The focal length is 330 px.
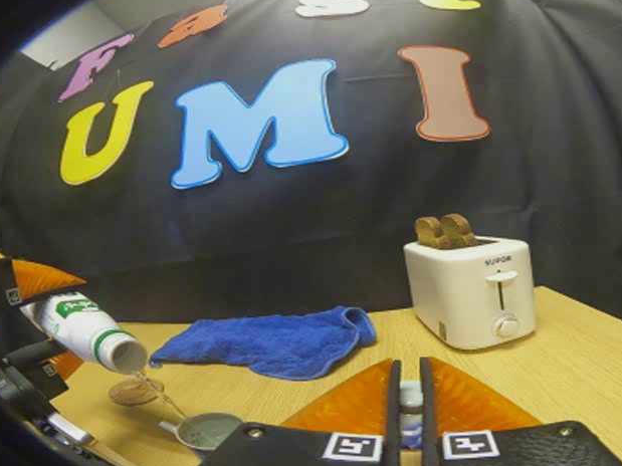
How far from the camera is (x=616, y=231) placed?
418 mm

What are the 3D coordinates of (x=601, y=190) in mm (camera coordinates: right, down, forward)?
(563, -109, 435)

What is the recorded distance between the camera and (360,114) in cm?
59.0

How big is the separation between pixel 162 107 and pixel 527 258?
840 mm

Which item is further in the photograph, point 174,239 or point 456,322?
point 174,239

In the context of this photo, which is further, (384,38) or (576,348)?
(384,38)

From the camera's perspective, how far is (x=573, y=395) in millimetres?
182

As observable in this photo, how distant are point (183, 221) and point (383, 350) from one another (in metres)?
0.516

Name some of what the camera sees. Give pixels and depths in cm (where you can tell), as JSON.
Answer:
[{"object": "white toaster", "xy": [471, 293], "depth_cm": 32.3}, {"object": "small teapot lid", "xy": [410, 400]}, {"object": "tilted bottle", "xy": [81, 327]}]

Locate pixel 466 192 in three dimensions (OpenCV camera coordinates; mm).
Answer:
(299, -94, 565)

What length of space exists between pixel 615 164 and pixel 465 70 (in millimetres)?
395

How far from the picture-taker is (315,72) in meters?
0.613

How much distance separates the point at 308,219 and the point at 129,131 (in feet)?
1.865

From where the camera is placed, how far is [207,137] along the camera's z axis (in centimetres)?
65.8

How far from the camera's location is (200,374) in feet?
1.506

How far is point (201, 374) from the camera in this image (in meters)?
0.458

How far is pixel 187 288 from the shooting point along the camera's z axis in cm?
71.1

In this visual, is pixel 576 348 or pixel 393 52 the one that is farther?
pixel 393 52
